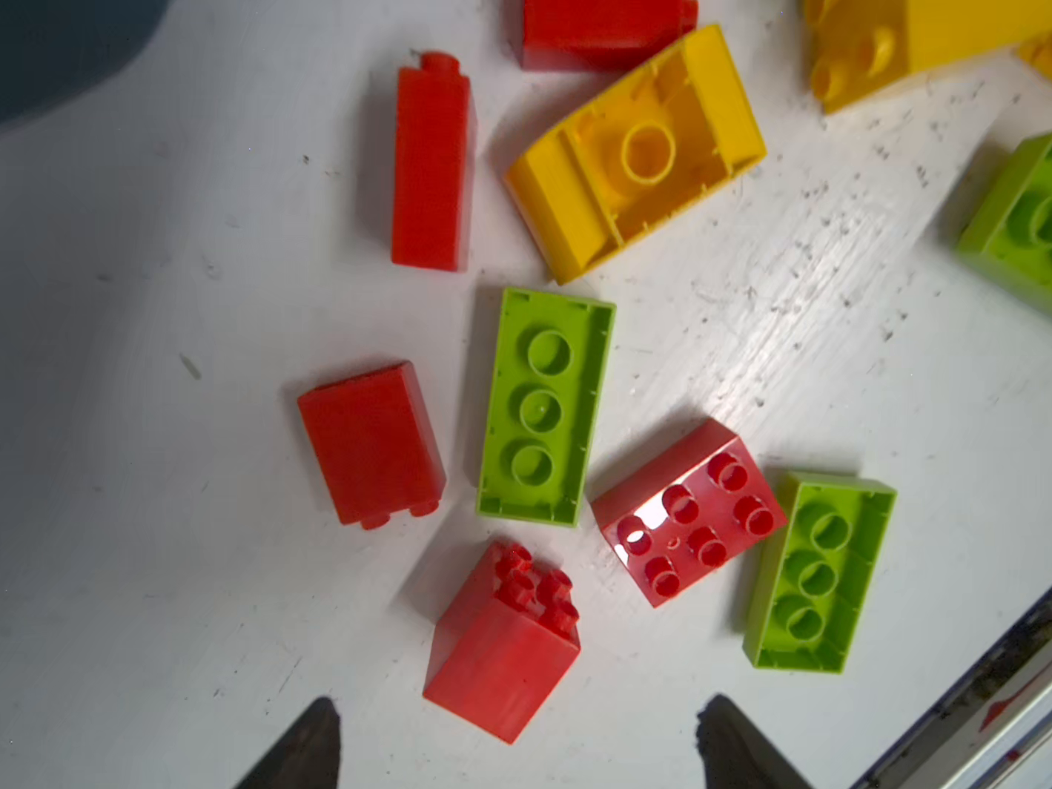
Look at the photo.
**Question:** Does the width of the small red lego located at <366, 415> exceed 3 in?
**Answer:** No.

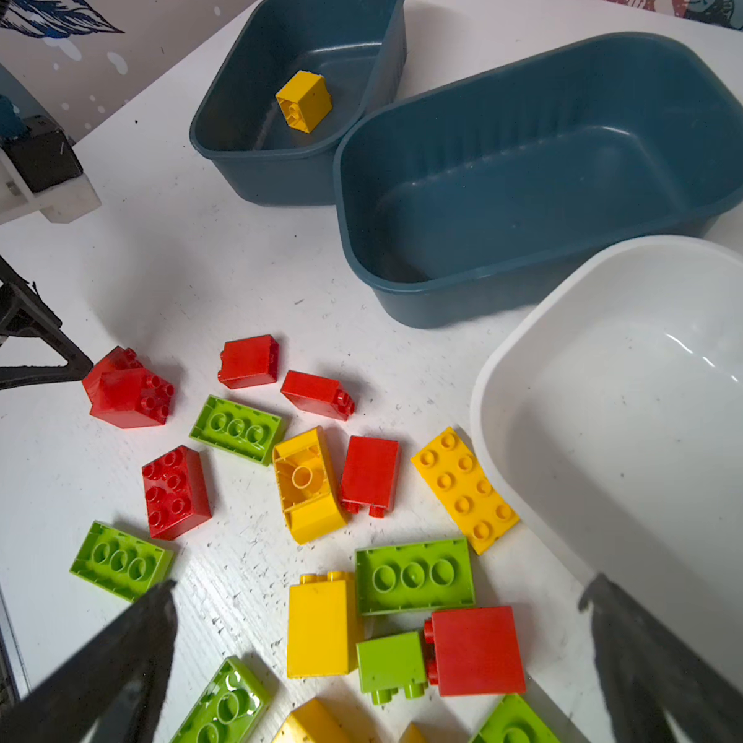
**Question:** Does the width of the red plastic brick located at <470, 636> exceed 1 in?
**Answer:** Yes.

